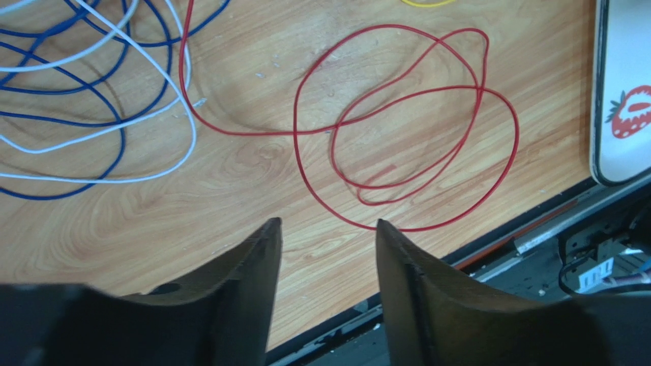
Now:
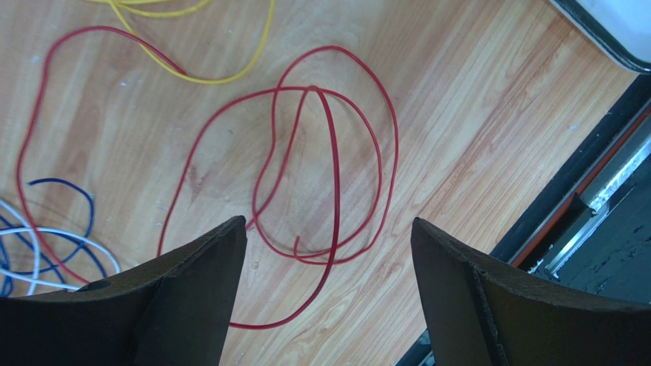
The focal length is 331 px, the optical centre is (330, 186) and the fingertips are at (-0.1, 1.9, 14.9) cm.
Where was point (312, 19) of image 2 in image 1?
[482, 8]
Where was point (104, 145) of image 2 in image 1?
out of view
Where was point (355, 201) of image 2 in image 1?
[409, 159]
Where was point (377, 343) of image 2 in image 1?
[337, 289]
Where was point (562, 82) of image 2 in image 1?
[556, 158]
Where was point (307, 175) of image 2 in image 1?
[398, 116]
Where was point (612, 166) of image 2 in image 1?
[539, 229]
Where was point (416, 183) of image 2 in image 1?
[451, 171]
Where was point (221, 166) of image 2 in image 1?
[348, 64]
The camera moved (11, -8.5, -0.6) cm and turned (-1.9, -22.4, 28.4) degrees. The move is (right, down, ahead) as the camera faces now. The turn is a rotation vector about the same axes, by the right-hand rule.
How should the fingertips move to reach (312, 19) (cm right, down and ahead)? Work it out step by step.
Same point in image 1: (482, 8)
Lens distortion: small
Without the rotation = (482, 8) rotated by (1.9, 22.4, -28.4) degrees = (530, -154)
Shift in x = 530 - 312 = 218 px
Pixels from centre = 530 - 330 = 200 px
Depth = (focal length * move right - pixels from centre * move ahead) / shift = (331 * 11 - 200 * (-0.6)) / 218 = (3641 - (-120)) / 218 = 3761 / 218 = 17.3 cm
Right of the camera = (x - centre x) * depth / focal length = (312 - 330) * 17.3 / 331 = -0.9 cm
Down from the camera = (y - centre y) * depth / focal length = (19 - 186) * 17.3 / 331 = -8.7 cm
Offset = (right, down, depth) - fingertips = (-0.9, -8.7, 17.3) - (-0.1, 1.9, 14.9) = (-0.8, -10.6, 2.4) cm
Between the fingers? no
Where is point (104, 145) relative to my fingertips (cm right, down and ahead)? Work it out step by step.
Same point in image 1: out of view, so can't triangulate
Depth by eye ≈ 18.1 cm
Right of the camera ≈ -12.5 cm
Down from the camera ≈ -2.3 cm
Offset = (right, down, depth) - fingertips = (-12.5, -2.3, 18.1) - (-0.1, 1.9, 14.9) = (-12.4, -4.2, 3.2) cm
Between the fingers? no
